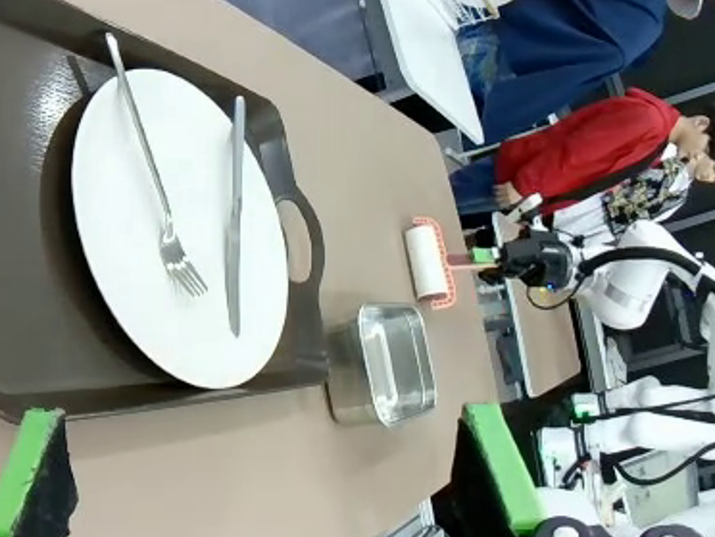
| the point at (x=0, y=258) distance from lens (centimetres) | 37.3 |
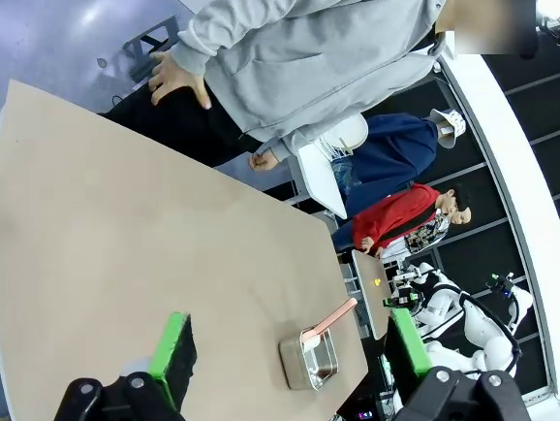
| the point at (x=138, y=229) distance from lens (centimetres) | 44.7 |
